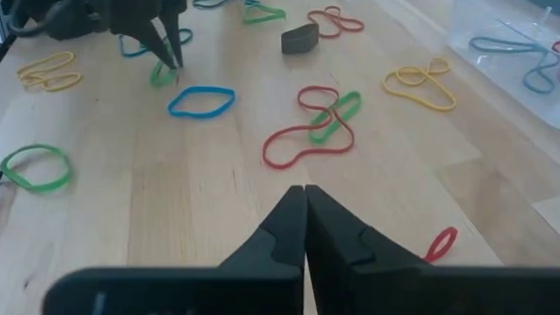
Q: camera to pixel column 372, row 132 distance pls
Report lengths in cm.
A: 29.2 centimetres.
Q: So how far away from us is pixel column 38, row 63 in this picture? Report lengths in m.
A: 0.412 metres.
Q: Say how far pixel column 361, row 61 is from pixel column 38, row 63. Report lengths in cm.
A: 41.2 centimetres.
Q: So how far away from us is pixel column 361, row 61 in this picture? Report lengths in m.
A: 0.372 metres.
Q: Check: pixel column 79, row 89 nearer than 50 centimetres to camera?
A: Yep.
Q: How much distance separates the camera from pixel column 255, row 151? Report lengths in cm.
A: 28.3 centimetres.
